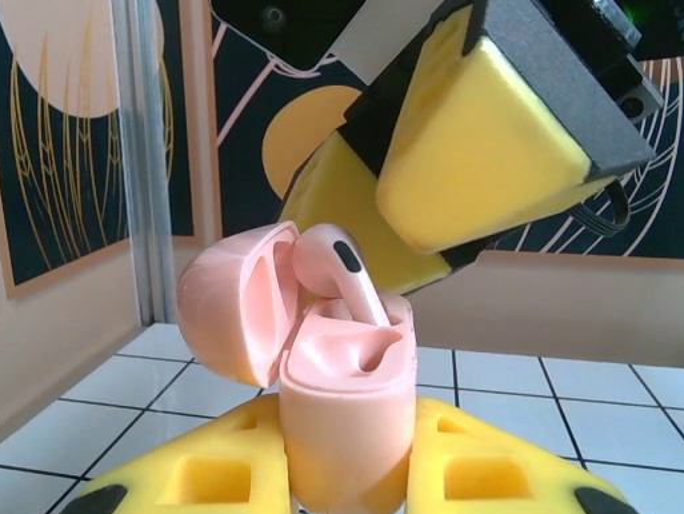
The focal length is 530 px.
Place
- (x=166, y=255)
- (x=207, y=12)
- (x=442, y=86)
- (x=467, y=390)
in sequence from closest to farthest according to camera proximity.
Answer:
(x=442, y=86) < (x=467, y=390) < (x=207, y=12) < (x=166, y=255)

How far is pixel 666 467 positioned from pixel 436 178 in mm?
467

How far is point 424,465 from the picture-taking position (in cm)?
7.6

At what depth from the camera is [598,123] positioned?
0.355 ft

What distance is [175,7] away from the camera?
26.11 inches

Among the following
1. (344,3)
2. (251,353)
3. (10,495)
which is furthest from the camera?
(10,495)

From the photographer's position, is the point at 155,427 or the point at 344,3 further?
the point at 155,427

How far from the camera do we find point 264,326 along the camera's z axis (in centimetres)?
8.5

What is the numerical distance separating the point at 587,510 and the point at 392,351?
1.34 inches

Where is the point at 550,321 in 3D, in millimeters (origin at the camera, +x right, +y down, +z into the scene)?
(270, 83, 690)

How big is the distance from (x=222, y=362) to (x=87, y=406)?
0.51 metres

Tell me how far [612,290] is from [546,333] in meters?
0.10

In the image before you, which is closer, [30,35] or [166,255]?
[30,35]

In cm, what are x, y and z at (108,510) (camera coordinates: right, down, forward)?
(-2.8, 3.0, 6.4)

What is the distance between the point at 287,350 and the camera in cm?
8.7

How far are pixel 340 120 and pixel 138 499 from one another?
2.103 feet

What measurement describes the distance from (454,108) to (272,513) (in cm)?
7.3

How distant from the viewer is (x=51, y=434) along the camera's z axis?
1.556 feet

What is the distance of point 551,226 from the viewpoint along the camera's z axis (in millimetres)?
658

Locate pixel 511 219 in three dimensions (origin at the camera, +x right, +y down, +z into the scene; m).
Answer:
(0.033, -0.007, 0.104)

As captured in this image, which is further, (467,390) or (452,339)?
(452,339)

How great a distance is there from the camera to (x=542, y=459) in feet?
0.25

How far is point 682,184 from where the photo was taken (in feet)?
2.04
